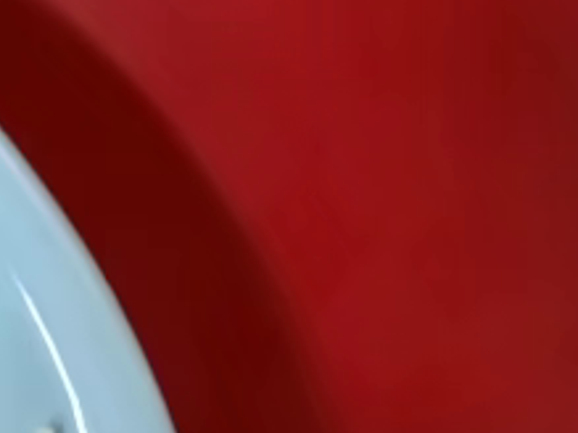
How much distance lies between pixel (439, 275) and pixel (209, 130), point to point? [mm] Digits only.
29
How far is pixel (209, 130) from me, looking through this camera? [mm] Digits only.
92
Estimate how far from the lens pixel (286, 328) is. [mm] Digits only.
96
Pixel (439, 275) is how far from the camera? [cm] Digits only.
9.5
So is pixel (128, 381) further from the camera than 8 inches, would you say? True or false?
false
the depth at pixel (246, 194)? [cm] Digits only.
9.3
